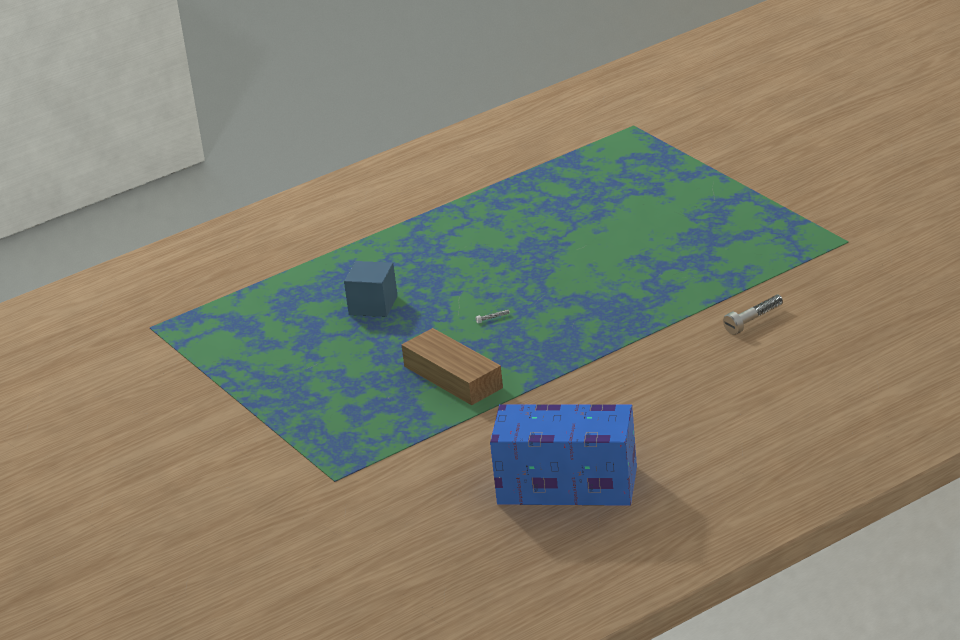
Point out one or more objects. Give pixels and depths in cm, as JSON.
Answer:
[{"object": "cube", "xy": [370, 288], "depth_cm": 261.7}, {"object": "block", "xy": [452, 366], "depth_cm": 248.9}]

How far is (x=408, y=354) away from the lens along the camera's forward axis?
2530 mm

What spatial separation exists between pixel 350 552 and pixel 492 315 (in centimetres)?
40.5

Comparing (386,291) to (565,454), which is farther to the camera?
(386,291)

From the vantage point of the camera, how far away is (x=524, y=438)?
2292 mm

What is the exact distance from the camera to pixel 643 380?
248.5 centimetres

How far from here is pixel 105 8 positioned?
15.364 feet

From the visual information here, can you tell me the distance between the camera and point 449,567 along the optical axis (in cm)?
225.6

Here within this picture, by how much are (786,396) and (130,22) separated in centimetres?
256.2

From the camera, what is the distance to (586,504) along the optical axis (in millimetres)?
2315

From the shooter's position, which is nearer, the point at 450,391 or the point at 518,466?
the point at 518,466

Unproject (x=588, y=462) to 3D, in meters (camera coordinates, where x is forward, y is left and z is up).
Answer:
(2.289, -0.099, -0.131)

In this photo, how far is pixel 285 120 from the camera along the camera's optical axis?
5.069m

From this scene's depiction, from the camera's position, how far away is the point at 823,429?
93.85 inches

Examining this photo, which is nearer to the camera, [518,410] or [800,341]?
[518,410]

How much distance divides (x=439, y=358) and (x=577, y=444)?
0.269 metres

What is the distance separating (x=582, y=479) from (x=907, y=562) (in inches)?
57.85

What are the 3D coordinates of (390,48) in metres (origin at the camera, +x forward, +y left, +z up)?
(5.311, 0.190, 0.577)
